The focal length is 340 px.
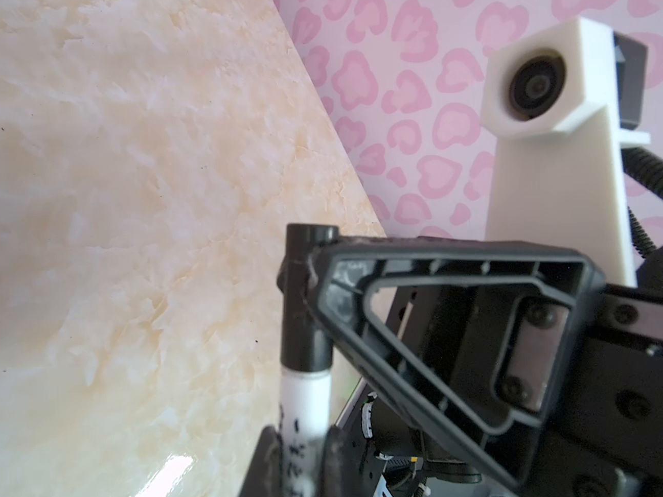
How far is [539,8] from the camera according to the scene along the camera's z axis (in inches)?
19.07

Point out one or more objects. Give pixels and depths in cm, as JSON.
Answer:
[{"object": "black pen cap", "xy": [300, 312], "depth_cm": 8.3}]

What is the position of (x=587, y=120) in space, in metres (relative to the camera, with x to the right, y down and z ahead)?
(0.084, -0.039, 0.123)

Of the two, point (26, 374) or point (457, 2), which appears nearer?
point (26, 374)

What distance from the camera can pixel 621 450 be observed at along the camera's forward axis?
9.5 cm

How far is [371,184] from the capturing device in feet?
2.20

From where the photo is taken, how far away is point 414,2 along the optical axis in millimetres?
538

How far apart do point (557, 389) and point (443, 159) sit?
544 millimetres

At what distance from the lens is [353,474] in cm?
7.6

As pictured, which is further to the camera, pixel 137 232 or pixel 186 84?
pixel 186 84

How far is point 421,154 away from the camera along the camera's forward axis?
61.4 cm

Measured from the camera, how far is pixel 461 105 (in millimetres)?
562

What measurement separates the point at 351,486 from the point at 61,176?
28.3 centimetres

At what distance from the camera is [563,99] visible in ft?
0.40

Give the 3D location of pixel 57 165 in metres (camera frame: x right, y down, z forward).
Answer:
(-0.207, -0.059, 0.239)

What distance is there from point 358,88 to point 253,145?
0.28 metres

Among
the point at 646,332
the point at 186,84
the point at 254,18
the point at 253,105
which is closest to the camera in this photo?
the point at 646,332

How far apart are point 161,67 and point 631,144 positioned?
382mm
